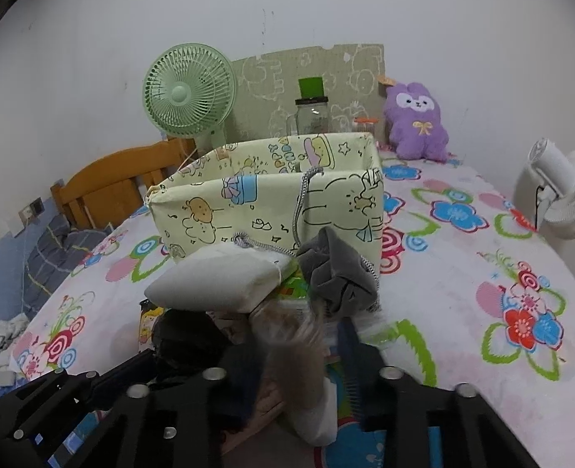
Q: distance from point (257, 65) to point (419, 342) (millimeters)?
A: They're about 704 millimeters apart.
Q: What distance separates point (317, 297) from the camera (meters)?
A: I'd estimate 0.141 meters.
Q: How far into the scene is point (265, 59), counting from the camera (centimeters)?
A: 56.6 centimeters from the camera.
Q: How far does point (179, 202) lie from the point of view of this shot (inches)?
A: 7.5 inches from the camera.
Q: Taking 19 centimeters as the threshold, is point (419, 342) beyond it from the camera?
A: no
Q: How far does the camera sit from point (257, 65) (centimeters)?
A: Estimated at 57.9 centimeters.
